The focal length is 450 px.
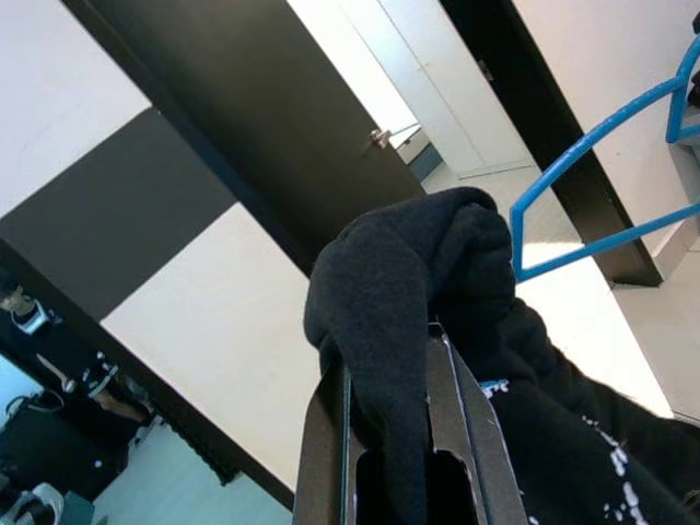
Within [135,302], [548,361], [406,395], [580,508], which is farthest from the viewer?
[135,302]

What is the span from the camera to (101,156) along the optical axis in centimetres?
81.2

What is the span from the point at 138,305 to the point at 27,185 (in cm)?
27.3

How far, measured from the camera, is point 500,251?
112 millimetres

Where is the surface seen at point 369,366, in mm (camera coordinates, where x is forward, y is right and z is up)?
(71, 3, -18)

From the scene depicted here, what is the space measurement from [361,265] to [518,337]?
58mm

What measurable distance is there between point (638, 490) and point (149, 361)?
883 millimetres

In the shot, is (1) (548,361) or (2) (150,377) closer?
(1) (548,361)

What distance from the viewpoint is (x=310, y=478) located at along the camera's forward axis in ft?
0.20

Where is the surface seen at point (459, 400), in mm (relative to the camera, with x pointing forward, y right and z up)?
(71, 17, -23)

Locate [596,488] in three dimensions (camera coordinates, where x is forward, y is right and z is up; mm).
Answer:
(95, 52, -50)

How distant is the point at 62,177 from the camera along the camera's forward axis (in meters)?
0.79

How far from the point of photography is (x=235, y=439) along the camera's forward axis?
0.90 metres

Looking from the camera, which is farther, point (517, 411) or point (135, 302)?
point (135, 302)

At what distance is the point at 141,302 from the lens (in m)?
0.84

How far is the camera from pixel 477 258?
0.364 ft

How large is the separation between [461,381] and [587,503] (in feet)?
0.16

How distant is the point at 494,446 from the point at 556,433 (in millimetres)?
45

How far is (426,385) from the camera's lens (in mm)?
72

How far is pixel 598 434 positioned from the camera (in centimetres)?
10.3

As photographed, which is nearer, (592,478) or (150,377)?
(592,478)

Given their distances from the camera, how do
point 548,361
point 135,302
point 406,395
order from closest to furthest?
point 406,395, point 548,361, point 135,302

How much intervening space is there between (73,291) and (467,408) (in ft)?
2.91
